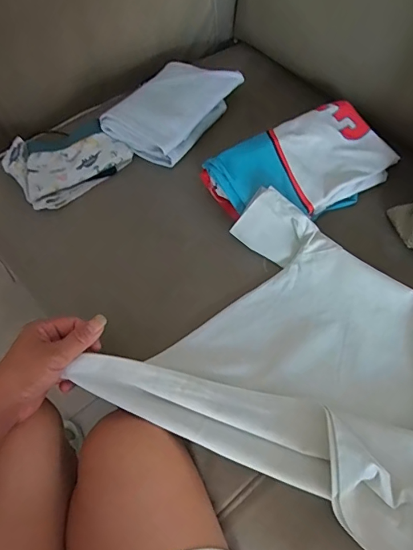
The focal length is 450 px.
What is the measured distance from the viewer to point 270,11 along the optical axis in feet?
2.457

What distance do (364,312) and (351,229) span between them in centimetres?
13.1

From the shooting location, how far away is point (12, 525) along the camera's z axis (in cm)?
41.2

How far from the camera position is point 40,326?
0.438 metres

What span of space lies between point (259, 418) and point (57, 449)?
0.685ft

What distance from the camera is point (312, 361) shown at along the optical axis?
1.657ft

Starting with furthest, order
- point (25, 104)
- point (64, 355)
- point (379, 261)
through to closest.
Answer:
point (25, 104) → point (379, 261) → point (64, 355)

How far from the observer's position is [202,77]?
2.251ft

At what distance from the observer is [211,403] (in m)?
0.454

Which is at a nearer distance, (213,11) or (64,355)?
(64,355)

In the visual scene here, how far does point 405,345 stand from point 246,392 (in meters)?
0.192

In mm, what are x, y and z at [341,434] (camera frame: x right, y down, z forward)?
(128, 152, 424)

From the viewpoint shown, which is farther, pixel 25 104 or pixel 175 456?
pixel 25 104

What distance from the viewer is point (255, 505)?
441 mm

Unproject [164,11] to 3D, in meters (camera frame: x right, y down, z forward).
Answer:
(-0.066, -0.406, 0.688)

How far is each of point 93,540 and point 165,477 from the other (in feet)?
0.277

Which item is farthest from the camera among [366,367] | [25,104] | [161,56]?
[161,56]

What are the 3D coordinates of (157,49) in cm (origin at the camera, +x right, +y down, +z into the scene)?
(-8.0, -36.9, 73.2)

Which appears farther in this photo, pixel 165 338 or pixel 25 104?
pixel 25 104

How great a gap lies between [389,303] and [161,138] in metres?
0.368

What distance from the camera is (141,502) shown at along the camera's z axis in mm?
406

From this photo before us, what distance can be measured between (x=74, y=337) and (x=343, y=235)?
0.369 meters

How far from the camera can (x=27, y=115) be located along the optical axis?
66.7cm
